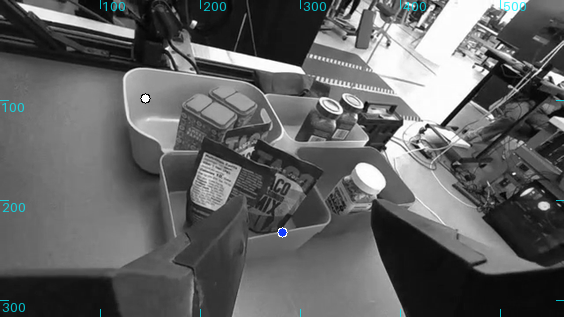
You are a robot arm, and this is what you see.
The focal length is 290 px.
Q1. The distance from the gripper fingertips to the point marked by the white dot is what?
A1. About 15.3 inches.

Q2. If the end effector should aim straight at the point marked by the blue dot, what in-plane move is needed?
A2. That's 0.6 inches left and 4.9 inches down.

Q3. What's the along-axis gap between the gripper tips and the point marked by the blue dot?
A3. 6.4 inches forward.

